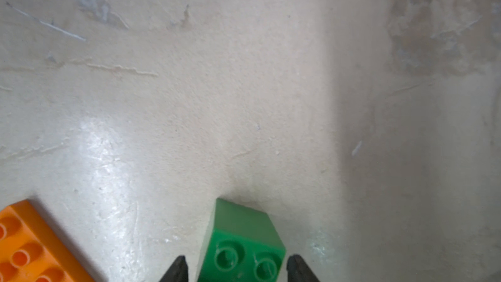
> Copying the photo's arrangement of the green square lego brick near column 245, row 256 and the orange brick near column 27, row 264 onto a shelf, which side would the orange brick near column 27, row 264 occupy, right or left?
Left.
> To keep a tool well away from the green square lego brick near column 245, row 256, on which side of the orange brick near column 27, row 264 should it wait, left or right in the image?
Left.
